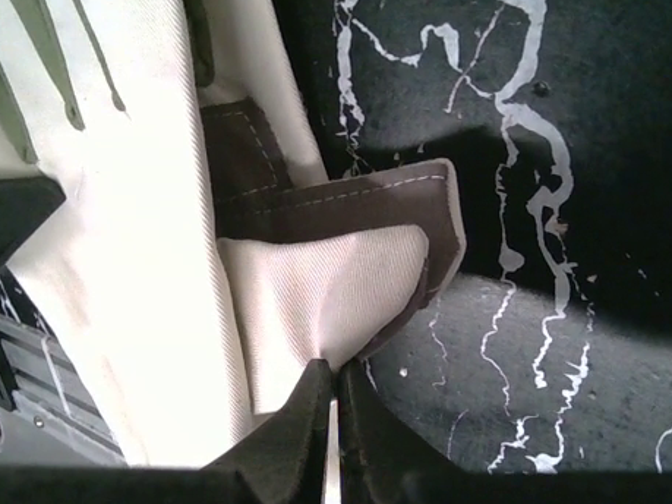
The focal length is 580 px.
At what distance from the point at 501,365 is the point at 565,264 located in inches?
1.56

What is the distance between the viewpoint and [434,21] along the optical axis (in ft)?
0.480

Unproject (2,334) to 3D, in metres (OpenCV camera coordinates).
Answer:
(-0.233, 0.058, 0.399)

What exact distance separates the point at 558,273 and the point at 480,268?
2.2 centimetres

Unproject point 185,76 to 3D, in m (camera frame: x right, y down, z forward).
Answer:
(-0.036, -0.042, 0.143)

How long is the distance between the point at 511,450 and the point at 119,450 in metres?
0.264

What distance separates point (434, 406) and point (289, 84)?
4.47 inches

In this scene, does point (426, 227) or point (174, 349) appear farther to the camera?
point (174, 349)

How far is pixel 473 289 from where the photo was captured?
0.167 m

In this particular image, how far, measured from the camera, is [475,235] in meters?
0.161

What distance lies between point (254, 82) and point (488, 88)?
0.065 m

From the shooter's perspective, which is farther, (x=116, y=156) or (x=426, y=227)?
(x=116, y=156)

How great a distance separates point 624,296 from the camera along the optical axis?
142 mm

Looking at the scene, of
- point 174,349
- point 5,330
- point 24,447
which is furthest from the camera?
point 24,447

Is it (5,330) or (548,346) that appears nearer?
(548,346)

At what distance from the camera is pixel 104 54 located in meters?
0.156

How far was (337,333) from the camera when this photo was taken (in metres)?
0.142

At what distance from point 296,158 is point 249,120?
17 millimetres

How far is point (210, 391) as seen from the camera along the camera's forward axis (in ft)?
0.565

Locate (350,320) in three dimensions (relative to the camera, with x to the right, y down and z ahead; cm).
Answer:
(0.4, 1.7, 14.0)

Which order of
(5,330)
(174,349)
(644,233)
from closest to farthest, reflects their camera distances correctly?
(644,233)
(174,349)
(5,330)

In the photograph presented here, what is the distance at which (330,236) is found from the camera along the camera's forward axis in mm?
157

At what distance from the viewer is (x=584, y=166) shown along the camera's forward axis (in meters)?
0.137
